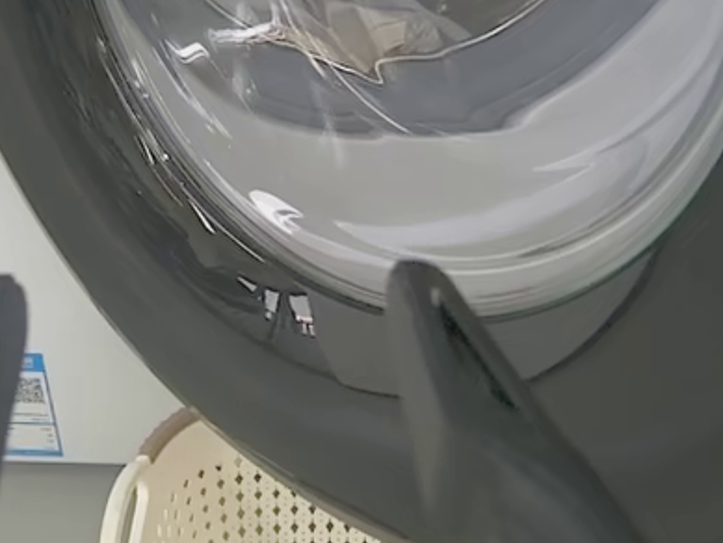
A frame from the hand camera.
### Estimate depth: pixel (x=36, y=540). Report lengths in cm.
Estimated at 63.2 cm.

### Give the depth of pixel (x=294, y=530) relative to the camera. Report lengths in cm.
Estimated at 62.6 cm.

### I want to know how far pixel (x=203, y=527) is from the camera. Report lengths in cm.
Roughly 59.7 cm.

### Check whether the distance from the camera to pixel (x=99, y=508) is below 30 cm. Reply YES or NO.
NO.

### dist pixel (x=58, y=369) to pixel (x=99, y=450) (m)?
It's about 0.087 m.

